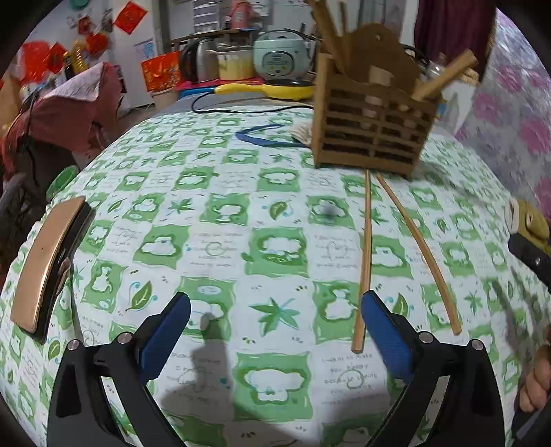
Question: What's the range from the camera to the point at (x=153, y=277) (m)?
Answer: Roughly 0.14 m from the viewpoint.

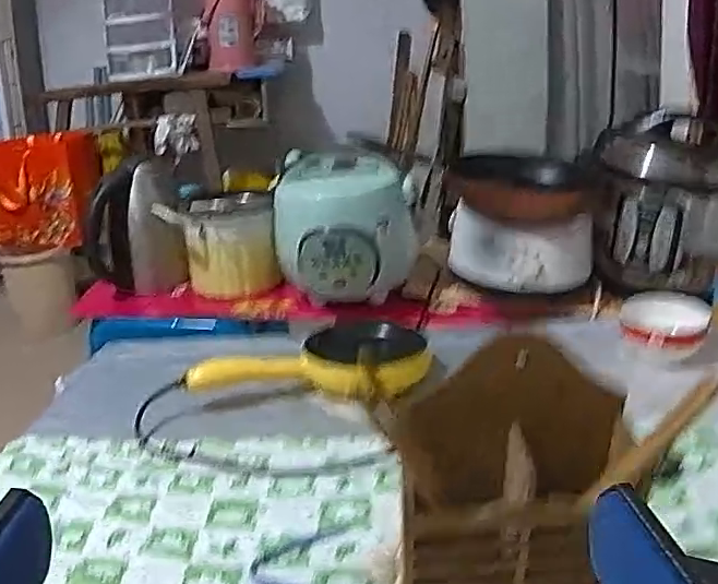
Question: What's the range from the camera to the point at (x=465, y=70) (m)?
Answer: Roughly 2.27 m from the viewpoint.

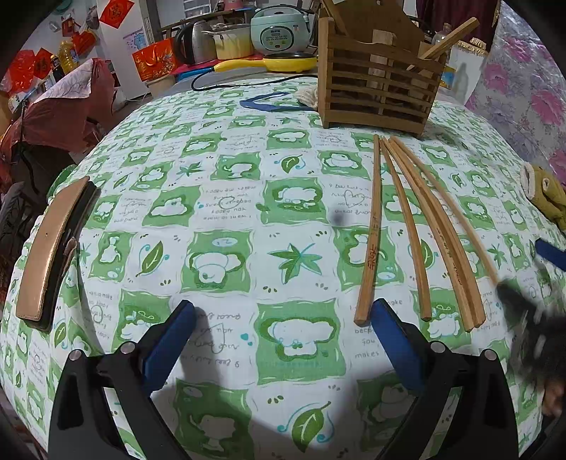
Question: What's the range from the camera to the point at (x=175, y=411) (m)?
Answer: Roughly 0.08 m from the viewpoint.

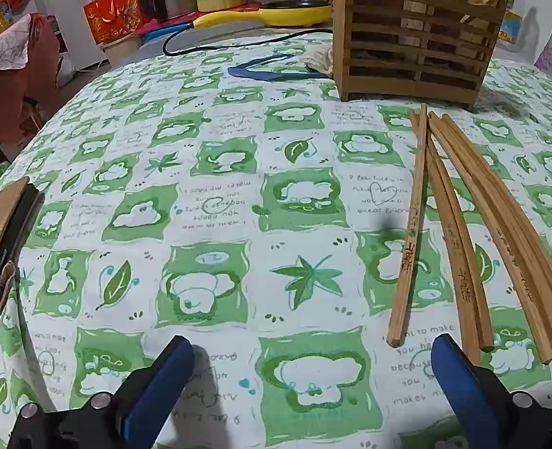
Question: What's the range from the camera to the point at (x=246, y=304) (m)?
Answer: Roughly 0.12 m from the viewpoint.

